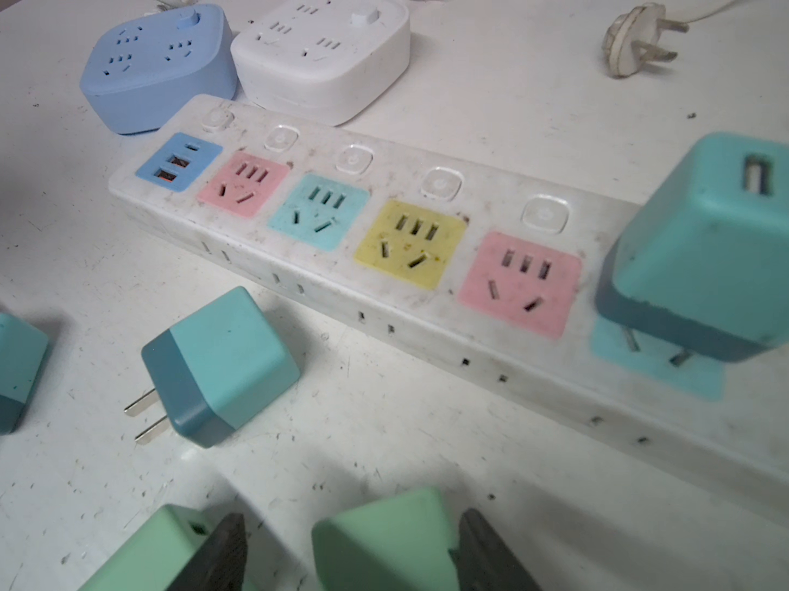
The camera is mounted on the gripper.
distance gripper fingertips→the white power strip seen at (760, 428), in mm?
112mm
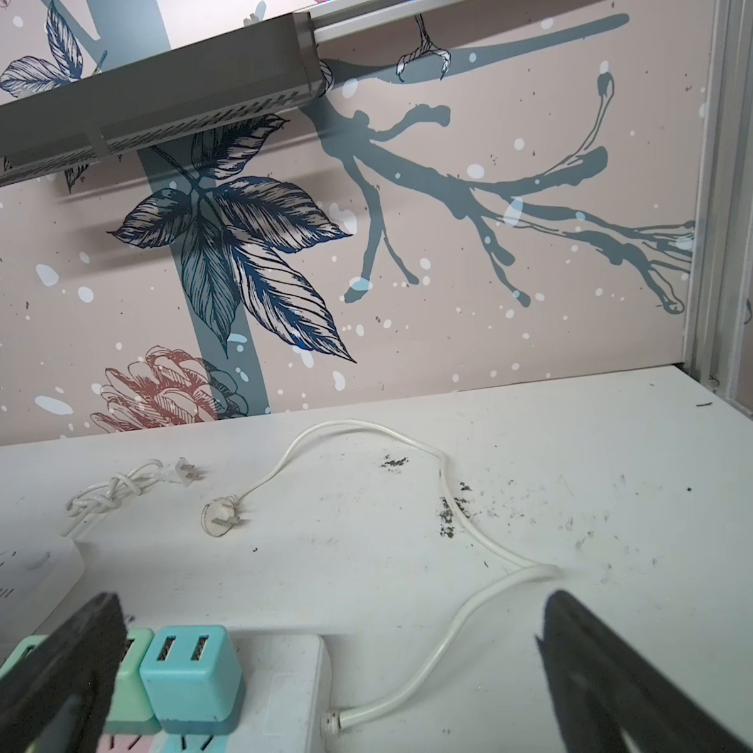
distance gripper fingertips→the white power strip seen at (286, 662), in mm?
187mm
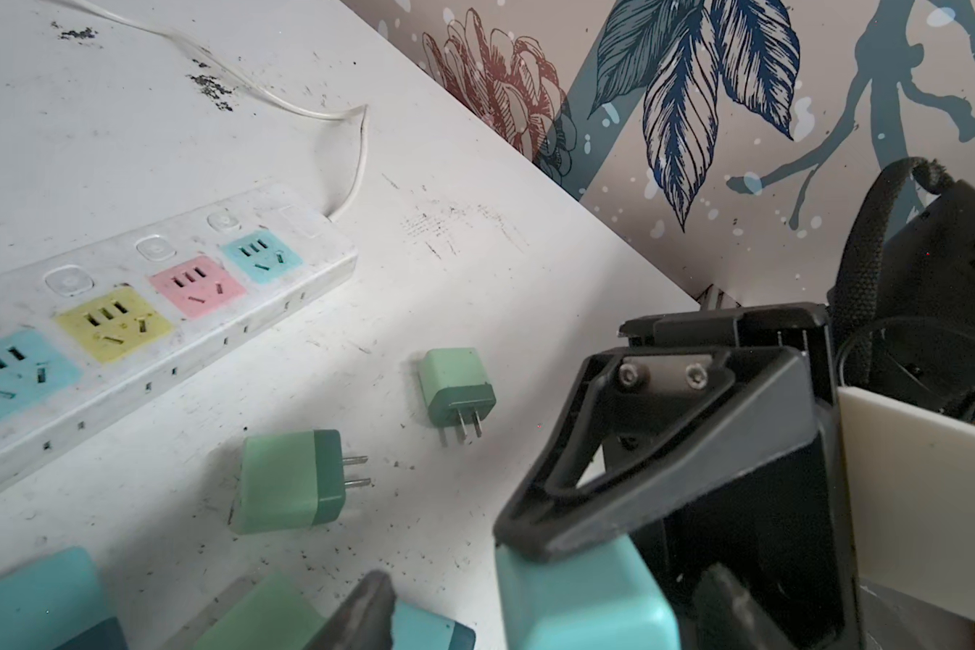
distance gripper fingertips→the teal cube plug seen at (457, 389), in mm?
236mm
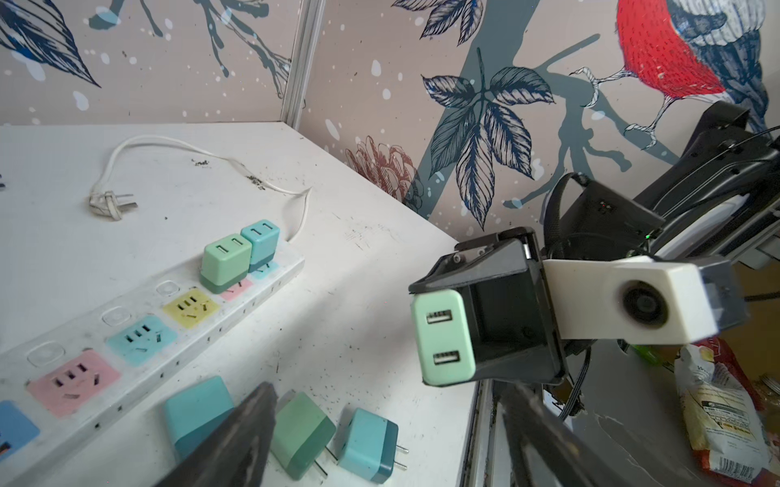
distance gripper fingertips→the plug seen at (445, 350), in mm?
47mm
